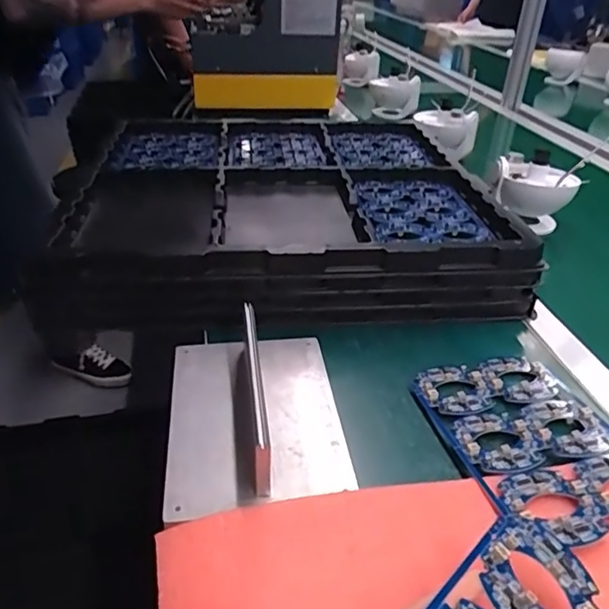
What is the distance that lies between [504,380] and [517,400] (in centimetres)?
2.7

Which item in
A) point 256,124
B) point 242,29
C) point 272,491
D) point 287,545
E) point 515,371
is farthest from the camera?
point 242,29

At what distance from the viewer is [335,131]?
93.1 centimetres

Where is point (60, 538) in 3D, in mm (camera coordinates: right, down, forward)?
(-355, 340, 805)

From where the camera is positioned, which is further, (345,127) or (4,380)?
(4,380)

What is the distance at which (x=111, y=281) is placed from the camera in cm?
54.1

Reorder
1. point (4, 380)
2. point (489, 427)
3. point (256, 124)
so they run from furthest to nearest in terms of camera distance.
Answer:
point (4, 380) > point (256, 124) > point (489, 427)

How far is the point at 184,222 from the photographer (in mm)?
643

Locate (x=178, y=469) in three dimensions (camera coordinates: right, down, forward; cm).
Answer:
(-9.4, 12.3, 41.5)

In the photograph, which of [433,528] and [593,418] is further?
[593,418]

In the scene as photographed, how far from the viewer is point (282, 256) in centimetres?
55.1

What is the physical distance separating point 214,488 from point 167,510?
0.114ft

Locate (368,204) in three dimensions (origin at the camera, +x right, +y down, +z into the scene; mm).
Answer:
(81, -127, 702)

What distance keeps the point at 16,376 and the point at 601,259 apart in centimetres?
150.6

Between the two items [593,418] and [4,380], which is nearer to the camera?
[593,418]

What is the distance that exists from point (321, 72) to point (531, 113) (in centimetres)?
60.4

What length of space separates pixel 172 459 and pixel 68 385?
1.268 m

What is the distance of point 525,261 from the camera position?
58.1 cm

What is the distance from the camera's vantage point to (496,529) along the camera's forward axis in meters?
0.323

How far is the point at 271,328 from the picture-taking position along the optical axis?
23.47 inches

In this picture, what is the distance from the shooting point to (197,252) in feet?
1.782

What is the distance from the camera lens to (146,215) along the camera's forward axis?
26.75 inches

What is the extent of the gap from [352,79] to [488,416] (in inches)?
53.98
